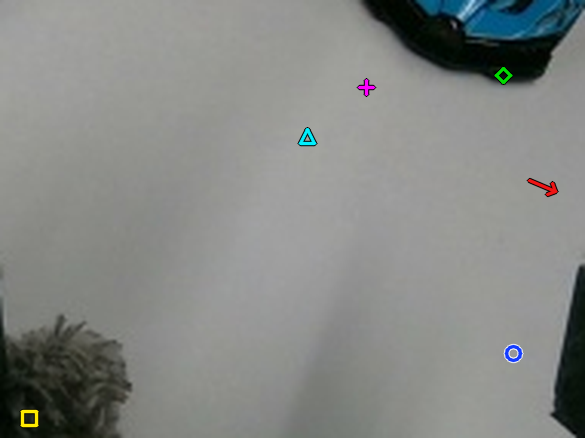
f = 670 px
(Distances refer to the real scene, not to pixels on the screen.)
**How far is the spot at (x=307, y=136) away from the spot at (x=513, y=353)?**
0.083 m

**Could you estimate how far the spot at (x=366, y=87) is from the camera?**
0.215 m

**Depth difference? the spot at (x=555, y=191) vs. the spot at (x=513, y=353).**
0.029 m

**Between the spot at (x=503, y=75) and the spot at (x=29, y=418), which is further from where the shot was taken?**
the spot at (x=503, y=75)

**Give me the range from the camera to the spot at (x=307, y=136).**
0.201 m

